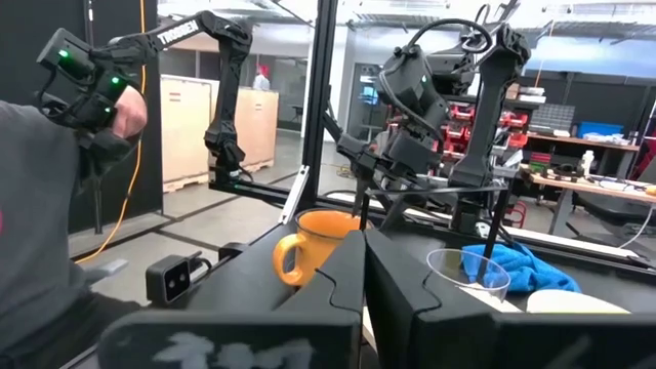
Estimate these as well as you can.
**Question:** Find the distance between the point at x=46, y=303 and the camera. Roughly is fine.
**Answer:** About 60 cm.

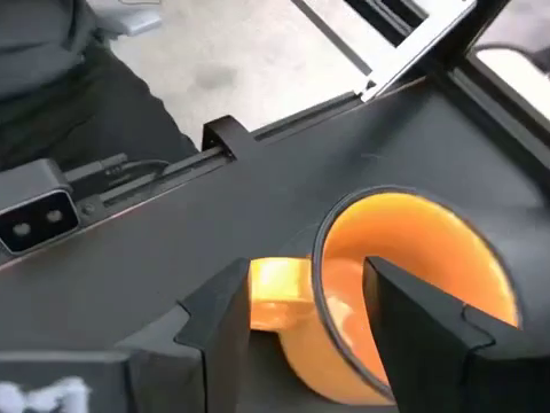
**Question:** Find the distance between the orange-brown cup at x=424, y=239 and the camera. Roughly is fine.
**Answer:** About 20 cm.

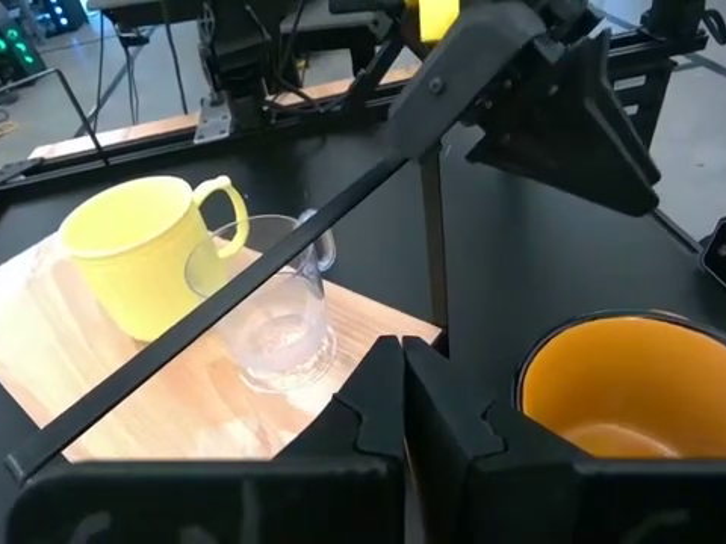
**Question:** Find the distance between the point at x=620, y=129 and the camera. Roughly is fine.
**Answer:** About 19 cm.

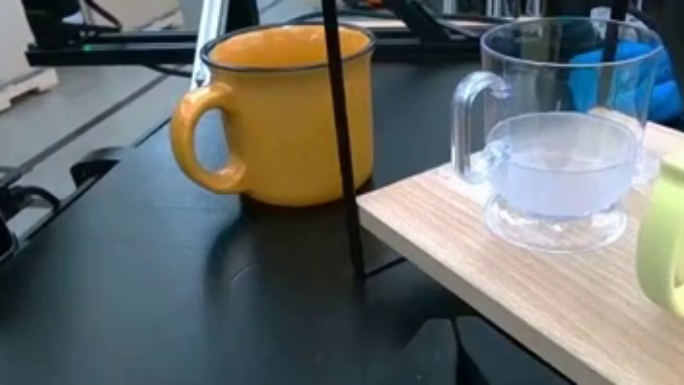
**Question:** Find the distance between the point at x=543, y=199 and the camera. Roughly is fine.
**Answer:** About 25 cm.

